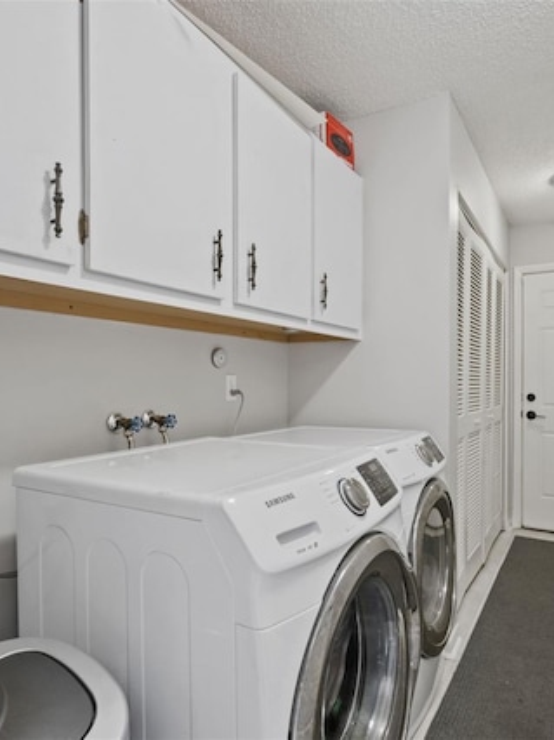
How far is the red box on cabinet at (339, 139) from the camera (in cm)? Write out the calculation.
Endpoints: (324, 111), (353, 167)
Physical span ≈ 27.3 cm
Span in pixels = √((353 − 324)² + (167 − 111)²) = 63 px
Focal length ≈ 490 px
Depth = focal length × physical span / span in pixels = 490 × 27.3 / 63 = 212.3 cm
